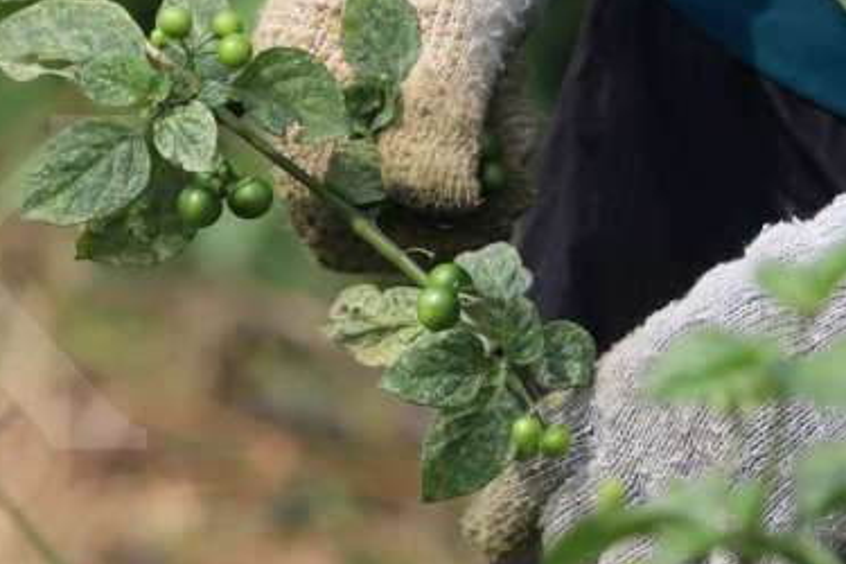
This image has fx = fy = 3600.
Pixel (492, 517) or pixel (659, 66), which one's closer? Pixel (492, 517) is closest.
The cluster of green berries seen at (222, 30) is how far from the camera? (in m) Depth: 1.178 m.
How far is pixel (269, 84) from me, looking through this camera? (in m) About 1.187 m.
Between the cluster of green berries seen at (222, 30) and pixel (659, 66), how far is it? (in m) Around 0.383 m, point to point.
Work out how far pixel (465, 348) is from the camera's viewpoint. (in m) About 1.176 m from the camera.
